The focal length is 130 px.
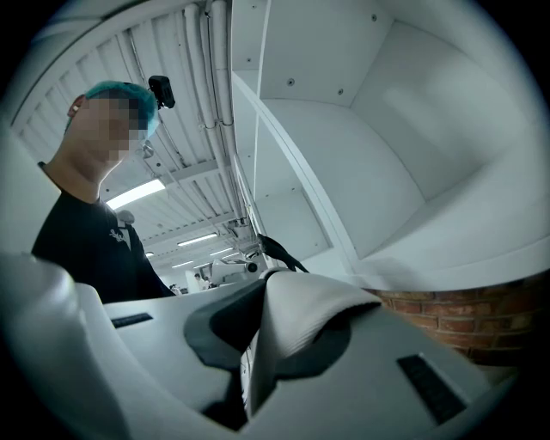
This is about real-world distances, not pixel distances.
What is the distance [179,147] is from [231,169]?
0.78m

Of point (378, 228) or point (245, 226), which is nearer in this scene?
point (378, 228)

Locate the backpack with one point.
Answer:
(301, 314)

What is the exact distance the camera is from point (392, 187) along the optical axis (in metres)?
0.15

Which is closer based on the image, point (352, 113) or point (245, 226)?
point (352, 113)

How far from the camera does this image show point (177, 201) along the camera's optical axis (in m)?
2.27

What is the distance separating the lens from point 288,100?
0.19 meters

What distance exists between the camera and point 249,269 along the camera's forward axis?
0.23 metres

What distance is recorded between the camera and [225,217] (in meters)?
3.47

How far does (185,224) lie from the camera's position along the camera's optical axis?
3.16 m

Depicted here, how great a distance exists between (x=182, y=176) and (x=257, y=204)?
1.71 metres

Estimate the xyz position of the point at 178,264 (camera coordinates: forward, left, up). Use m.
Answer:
(3.627, 3.180, -1.593)

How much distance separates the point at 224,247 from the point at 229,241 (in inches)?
10.44

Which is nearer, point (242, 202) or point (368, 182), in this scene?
point (368, 182)

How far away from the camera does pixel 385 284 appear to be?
0.254 ft

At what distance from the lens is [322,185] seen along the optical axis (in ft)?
0.41

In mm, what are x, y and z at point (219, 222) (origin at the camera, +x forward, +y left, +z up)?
(3399, 1478, -152)

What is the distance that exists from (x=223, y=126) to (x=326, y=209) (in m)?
1.36

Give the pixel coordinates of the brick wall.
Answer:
[464,314]
